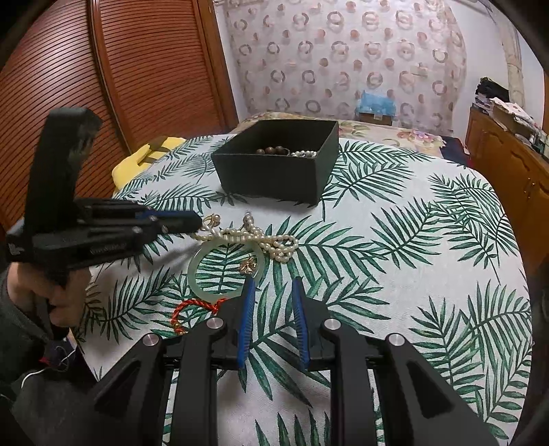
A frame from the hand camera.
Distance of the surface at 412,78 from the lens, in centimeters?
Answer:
I'd say 118.7 cm.
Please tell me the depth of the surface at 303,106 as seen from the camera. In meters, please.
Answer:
Approximately 1.877 m.
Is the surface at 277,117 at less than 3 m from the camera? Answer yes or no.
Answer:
yes
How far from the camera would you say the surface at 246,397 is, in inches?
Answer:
The camera is 4.2 in from the surface at 246,397.
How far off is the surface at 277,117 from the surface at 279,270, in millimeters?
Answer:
roughly 1397 mm
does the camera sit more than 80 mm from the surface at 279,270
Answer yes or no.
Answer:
yes
